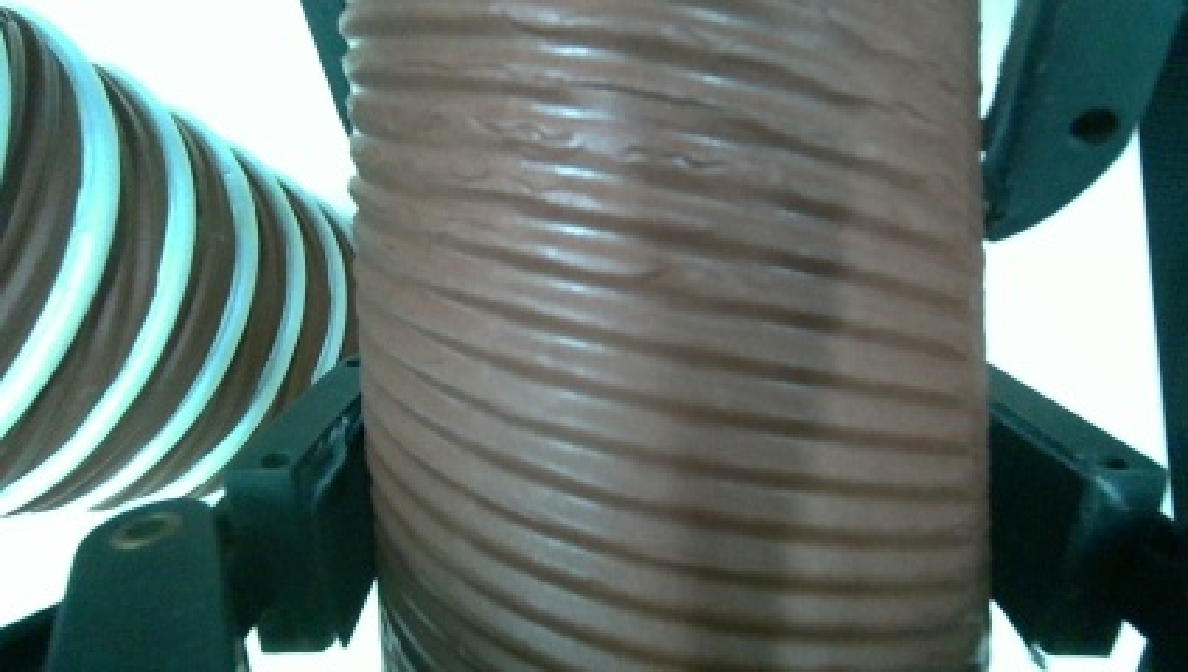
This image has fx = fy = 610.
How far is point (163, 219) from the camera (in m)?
0.099
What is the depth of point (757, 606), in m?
0.048
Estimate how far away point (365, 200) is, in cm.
6.3
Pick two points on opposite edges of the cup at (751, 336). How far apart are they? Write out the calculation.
Actual size ≈ 6.2 cm
Endpoints: (362, 336), (982, 336)
Size in the image = 982 - 362 = 620 px
